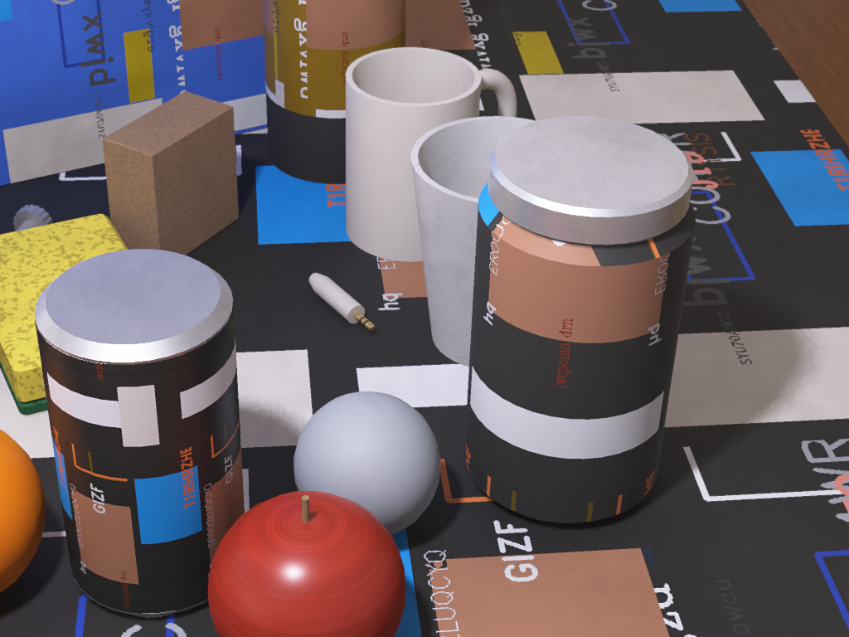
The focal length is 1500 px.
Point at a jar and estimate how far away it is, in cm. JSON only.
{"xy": [576, 315], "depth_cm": 53.4}
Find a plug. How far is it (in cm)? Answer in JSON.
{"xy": [339, 300], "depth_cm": 70.8}
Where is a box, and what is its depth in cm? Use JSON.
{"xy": [173, 175], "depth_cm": 72.1}
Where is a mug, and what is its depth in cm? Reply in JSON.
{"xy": [395, 134], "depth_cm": 71.4}
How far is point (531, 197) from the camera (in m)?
0.521
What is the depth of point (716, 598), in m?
0.566
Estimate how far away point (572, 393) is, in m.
0.553
